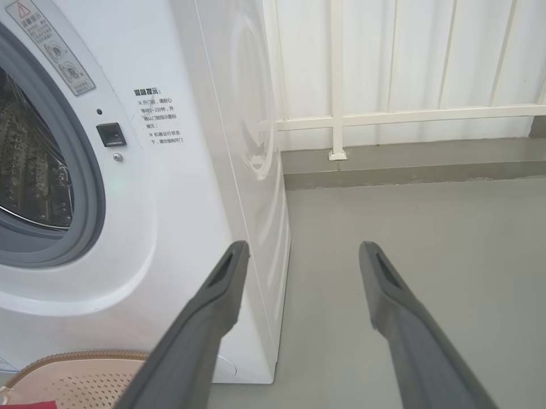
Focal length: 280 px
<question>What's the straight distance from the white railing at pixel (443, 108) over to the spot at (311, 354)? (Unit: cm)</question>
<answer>105.1 centimeters</answer>
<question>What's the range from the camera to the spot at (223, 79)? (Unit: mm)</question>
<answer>About 307 millimeters.</answer>
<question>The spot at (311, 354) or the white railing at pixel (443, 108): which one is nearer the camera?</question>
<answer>The spot at (311, 354) is the nearer one.</answer>
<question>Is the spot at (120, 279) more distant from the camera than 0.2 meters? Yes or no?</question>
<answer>yes</answer>
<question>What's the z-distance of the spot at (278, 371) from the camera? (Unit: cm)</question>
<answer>It's 50.4 centimeters away.</answer>
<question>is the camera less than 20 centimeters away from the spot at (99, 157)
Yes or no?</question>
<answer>no</answer>
